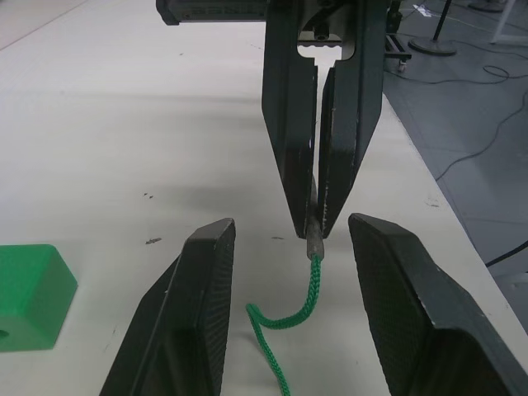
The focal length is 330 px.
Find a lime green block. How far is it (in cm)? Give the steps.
Position in the image: (37, 280)
Opposite edges: (38, 245), (38, 349)
Span in the image = 349 - 245 = 104 px
Actual span ≈ 3.9 cm
Distance = focal length × actual span / span in the image = 330 × 3.9 / 104 = 12.4 cm
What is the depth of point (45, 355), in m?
0.122
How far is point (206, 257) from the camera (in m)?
0.070
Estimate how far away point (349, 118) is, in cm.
9.0
